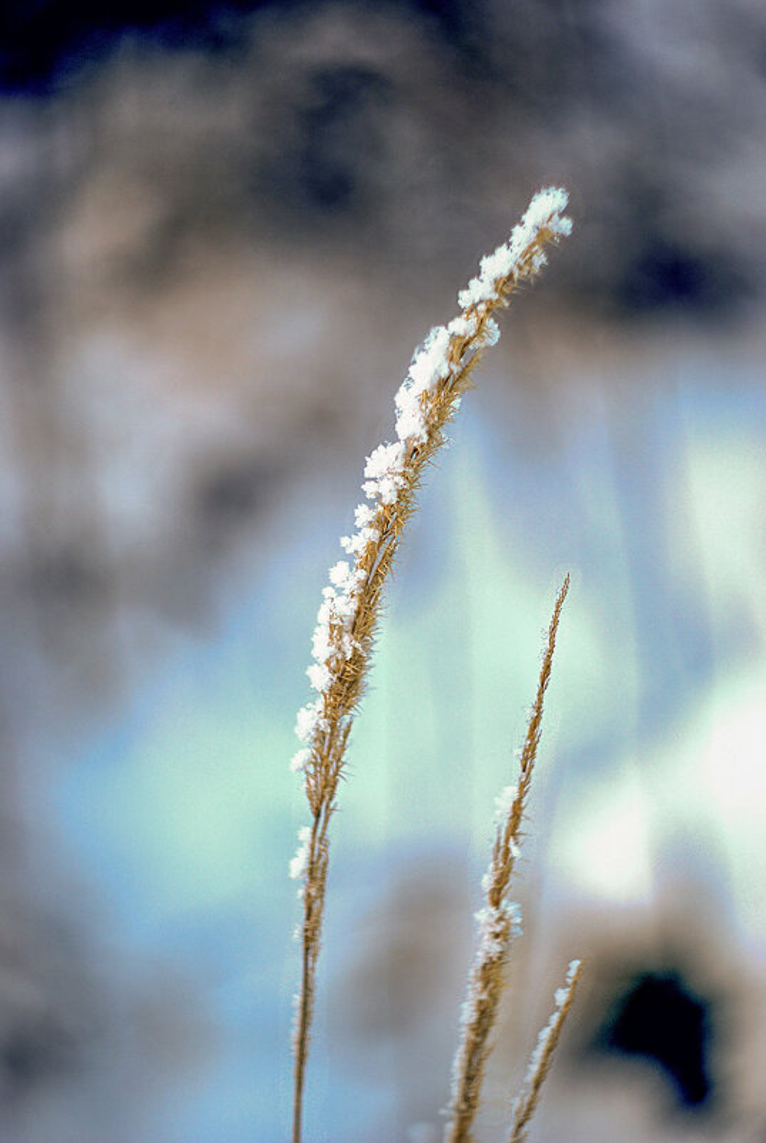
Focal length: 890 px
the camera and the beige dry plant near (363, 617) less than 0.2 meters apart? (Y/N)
Y
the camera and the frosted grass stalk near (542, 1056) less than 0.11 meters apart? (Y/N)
N
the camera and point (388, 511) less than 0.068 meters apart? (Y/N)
N
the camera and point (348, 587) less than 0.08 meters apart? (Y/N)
N
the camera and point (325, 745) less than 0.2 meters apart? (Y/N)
Y
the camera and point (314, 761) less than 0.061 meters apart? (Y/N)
N
